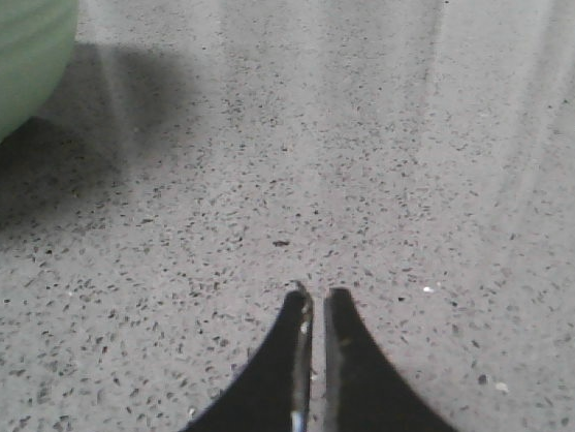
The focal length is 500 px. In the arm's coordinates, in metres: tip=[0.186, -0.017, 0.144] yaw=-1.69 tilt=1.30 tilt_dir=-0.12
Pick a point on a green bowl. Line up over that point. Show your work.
Green bowl: pixel (21, 42)
Spot straight below the gripper: (320, 411)
Gap right in the image ≈ -0.102 m
Gap up in the image ≈ 0.103 m
Image right, in the arm's axes = (cos(yaw), sin(yaw)) = (cos(-1.69), sin(-1.69)) = (-0.119, -0.993)
Image up, in the arm's axes = (-sin(yaw), cos(yaw)) = (0.993, -0.119)
Move = gap right × image right + gap up × image up = -0.102 × (-0.119, -0.993) + 0.103 × (0.993, -0.119) = (0.114, 0.089) m
Goal = tip + move = (0.186, -0.017) + (0.114, 0.089) = (0.300, 0.072) m
Length of the move = √(0.114² + 0.089²) = 0.145 m
Lined up to begin with (within 0.02 m)? 0.145 ≥ 0.02, so no
